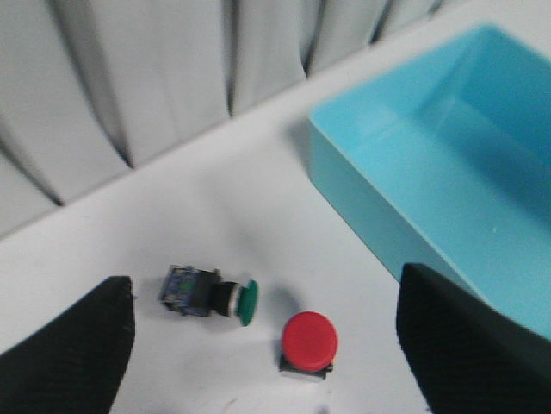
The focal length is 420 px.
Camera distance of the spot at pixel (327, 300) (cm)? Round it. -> 38
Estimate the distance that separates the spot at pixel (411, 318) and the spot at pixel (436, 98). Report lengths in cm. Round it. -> 43
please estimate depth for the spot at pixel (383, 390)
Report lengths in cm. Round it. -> 34
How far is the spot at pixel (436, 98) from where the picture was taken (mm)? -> 481
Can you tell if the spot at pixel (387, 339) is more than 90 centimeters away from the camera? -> no
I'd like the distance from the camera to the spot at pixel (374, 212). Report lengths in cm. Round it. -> 34
